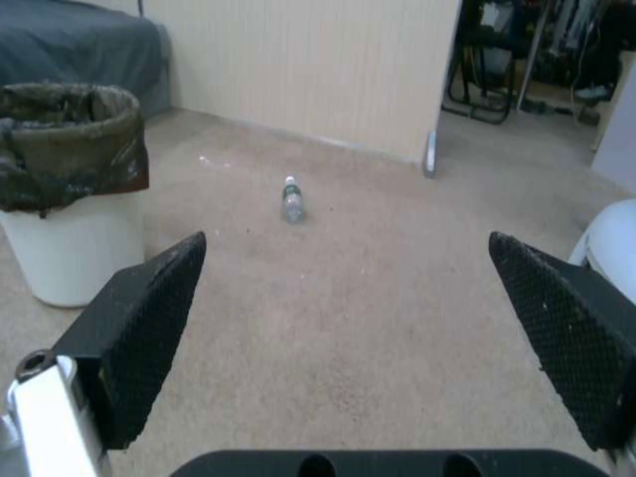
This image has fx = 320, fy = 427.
Of point 326,183 and point 505,180, the one in front from the camera's view is point 326,183.
In the comparison between point 385,223 and point 134,73, the closer to the camera is point 385,223.
The depth of point 392,208 is 1.08 m.
The segment joining point 179,38 and point 385,223 has a length of 1.25 m.
The camera is separated from point 179,38 by 1.56 m.
Relative to the camera, point 274,213 sits at a depth of 0.95 m.
